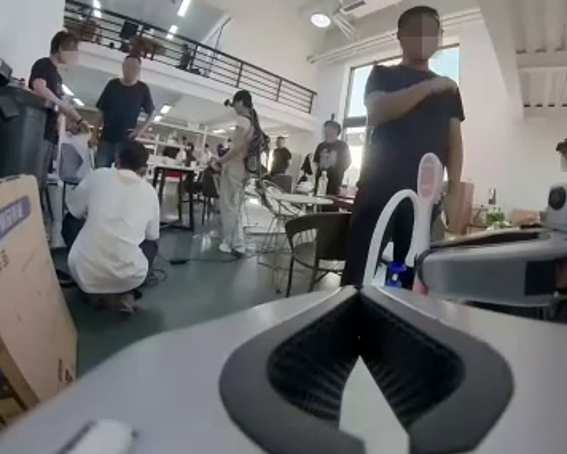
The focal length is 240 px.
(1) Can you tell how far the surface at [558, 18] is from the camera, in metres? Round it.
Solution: 0.68 m.
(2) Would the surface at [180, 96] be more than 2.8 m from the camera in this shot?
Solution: Yes.
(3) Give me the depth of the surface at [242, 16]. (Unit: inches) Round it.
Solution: 192 in.
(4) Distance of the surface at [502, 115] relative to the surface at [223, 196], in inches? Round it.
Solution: 189 in.
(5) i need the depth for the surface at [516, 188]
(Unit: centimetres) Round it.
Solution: 286 cm.
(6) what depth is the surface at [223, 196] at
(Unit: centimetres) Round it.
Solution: 241 cm.
